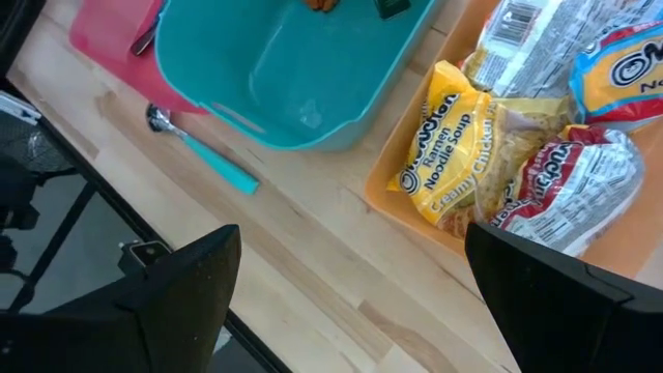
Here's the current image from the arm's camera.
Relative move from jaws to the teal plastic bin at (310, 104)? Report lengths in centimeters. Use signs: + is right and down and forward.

(-3.2, -0.9, +26.9)

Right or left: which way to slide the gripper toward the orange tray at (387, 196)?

right

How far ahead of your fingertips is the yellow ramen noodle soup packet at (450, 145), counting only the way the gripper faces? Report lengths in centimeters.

17.1

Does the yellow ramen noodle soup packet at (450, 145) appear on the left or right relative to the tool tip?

right

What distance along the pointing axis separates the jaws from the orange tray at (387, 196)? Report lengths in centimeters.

19.0

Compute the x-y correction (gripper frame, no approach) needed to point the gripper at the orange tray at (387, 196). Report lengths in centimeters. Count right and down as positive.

(+4.2, +6.3)

